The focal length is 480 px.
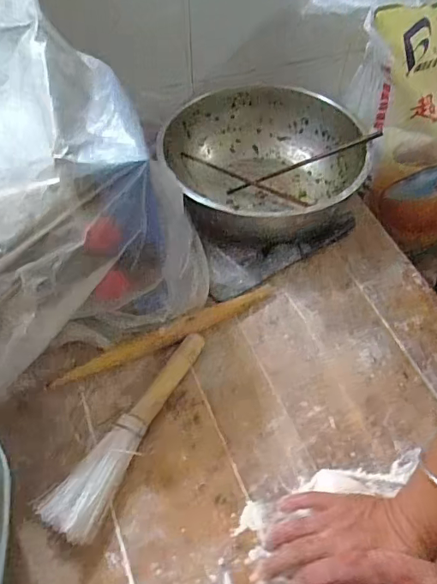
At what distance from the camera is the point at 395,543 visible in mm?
405

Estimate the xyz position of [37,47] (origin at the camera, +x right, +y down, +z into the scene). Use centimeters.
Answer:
(-17.3, -23.3, 46.1)

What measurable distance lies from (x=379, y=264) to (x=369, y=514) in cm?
36.2

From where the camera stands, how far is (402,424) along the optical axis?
1.803 ft

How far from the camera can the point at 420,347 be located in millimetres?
605

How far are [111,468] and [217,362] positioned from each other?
0.174 m

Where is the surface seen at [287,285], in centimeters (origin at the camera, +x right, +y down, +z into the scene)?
(9.5, -0.8, 65.8)

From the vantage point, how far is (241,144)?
32.37 inches

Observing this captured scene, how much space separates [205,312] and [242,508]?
234 millimetres

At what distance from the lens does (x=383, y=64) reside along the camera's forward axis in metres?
0.778

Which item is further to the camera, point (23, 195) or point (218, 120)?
point (218, 120)

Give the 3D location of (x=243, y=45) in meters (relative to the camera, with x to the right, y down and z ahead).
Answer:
(0.048, -0.464, 0.901)

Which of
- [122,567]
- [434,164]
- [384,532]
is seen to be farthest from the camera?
[434,164]

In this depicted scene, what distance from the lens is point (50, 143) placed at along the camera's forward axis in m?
0.430

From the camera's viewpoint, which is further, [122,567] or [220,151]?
[220,151]

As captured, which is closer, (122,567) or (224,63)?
(122,567)

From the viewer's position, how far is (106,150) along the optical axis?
1.439 feet

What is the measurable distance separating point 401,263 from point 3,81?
0.543 meters

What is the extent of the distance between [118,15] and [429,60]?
59.0cm

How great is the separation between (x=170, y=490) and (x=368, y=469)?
21.2cm

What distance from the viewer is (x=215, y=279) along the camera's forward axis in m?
0.649

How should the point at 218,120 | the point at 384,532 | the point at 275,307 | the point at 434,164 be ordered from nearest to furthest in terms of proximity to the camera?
the point at 384,532
the point at 275,307
the point at 218,120
the point at 434,164

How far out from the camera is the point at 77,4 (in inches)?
32.47
